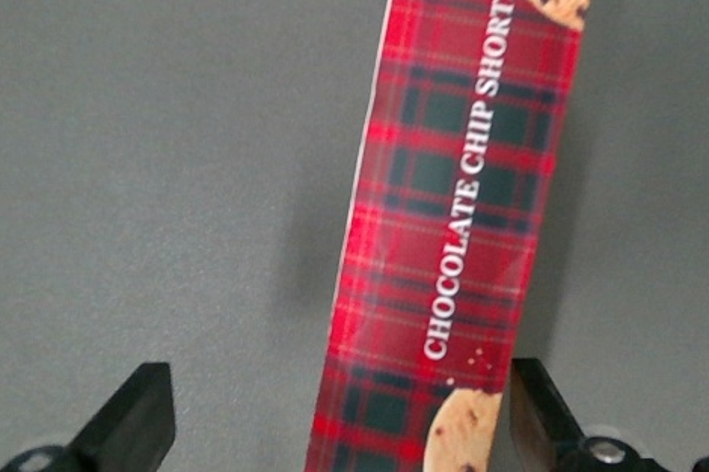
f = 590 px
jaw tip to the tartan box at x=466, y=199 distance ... 0.074 meters.
